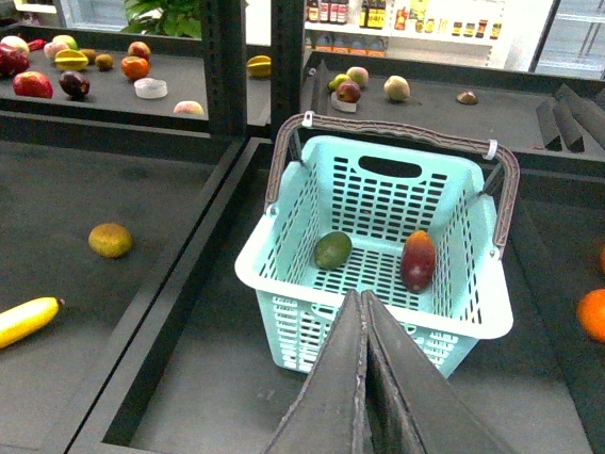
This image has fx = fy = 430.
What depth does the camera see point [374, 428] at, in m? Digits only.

0.085

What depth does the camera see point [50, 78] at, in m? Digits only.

1.437

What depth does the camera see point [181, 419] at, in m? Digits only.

0.521

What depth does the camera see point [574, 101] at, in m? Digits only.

1.440

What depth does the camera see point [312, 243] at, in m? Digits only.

0.757

